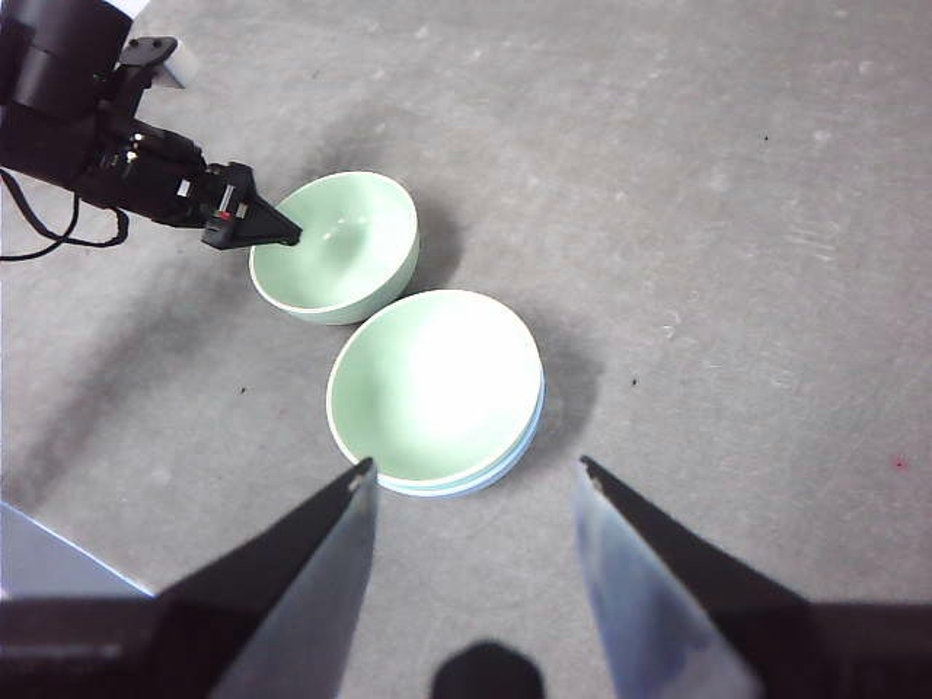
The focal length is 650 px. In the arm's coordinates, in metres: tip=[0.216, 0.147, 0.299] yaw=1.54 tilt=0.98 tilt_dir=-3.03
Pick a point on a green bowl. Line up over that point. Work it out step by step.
Green bowl: at (354, 258)
Going straight down, the gripper lands at: (571, 680)
Error right in the picture ≈ -0.156 m
Error up in the picture ≈ 0.312 m
Picture right, in the arm's axes = (cos(yaw), sin(yaw)) = (cos(1.54), sin(1.54)) = (0.031, 1.000)
Picture up, in the arm's axes = (-sin(yaw), cos(yaw)) = (-1.000, 0.031)
Move = error right · picture right + error up · picture up = -0.156 · (0.031, 1.000) + 0.312 · (-1.000, 0.031) = (-0.317, -0.146) m
Goal = tip + move = (0.216, 0.147) + (-0.317, -0.146) = (-0.101, 0.001) m
Length of the move = √((-0.317)² + (-0.146)²) = 0.349 m
Already lined up (within 0.02 m)? 0.349 ≥ 0.02, so no
